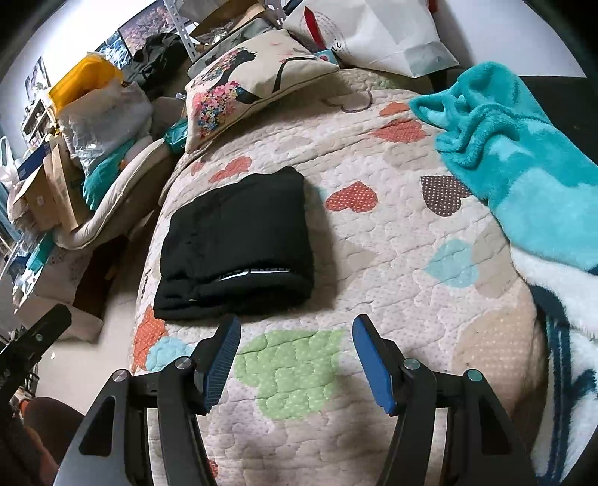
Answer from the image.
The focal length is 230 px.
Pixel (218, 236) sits 9 inches from the camera.
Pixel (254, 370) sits 7 inches from the camera.
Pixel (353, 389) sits 6 inches from the camera.
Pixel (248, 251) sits 7 inches from the camera.
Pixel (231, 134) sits 18 inches from the camera.
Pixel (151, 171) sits 20 inches from the camera.
